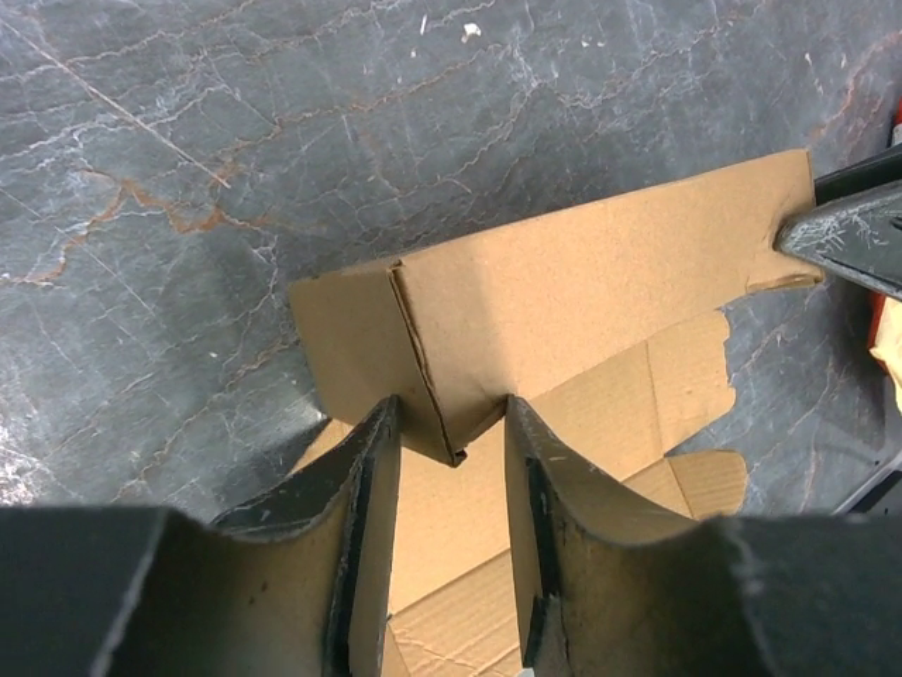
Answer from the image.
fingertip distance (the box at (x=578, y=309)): 45 millimeters
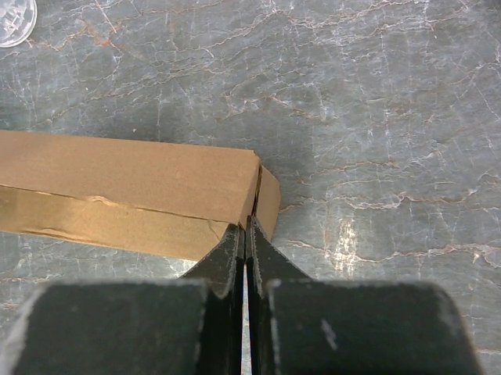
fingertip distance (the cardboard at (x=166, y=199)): 39 millimeters
